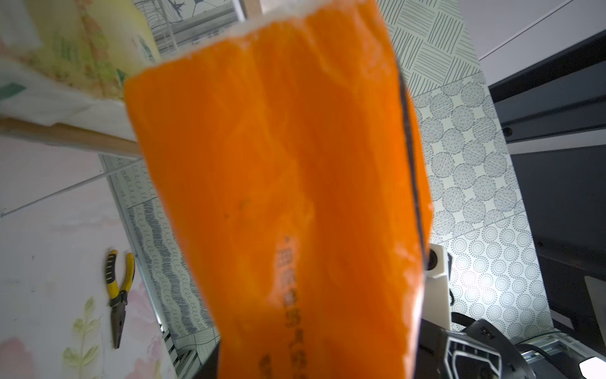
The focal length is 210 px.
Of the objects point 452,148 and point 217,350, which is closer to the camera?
point 217,350

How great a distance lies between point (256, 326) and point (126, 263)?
0.545 metres

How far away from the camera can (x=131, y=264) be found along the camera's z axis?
1.476 feet

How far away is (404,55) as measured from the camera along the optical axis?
542 mm

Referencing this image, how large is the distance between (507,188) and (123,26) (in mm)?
783

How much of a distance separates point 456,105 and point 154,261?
0.869 meters

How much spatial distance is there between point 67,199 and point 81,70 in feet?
1.290

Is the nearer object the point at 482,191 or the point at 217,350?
the point at 217,350

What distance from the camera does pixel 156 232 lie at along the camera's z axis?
55.9 centimetres

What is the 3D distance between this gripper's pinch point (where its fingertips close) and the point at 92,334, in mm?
469

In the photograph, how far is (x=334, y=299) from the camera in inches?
2.34

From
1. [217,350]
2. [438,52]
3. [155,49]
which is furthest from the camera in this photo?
[438,52]

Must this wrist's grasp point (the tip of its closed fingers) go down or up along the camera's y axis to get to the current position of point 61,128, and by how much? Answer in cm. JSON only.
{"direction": "up", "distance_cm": 8.9}

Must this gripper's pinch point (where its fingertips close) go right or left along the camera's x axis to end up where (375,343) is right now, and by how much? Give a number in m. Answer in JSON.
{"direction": "right", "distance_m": 0.021}

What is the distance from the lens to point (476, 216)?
1.794 feet

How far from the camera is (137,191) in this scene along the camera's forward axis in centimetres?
55.7

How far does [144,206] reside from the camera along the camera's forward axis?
55.8cm

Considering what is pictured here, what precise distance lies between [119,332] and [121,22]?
18.57 inches

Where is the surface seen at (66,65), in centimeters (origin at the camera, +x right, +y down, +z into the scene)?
(-13.4, -6.4, 12.2)

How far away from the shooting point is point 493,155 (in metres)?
0.540

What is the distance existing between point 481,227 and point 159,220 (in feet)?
2.753

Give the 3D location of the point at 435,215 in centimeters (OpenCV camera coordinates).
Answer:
(35.2, 7.5, 54.7)

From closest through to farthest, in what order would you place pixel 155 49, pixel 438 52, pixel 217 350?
pixel 217 350, pixel 155 49, pixel 438 52

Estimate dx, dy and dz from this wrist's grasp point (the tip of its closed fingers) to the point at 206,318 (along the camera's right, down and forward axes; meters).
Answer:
(-0.246, 0.281, 0.468)

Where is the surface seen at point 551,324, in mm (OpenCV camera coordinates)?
(671, 348, 563)

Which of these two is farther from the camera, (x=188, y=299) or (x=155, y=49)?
(x=188, y=299)

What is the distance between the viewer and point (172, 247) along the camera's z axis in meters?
0.559
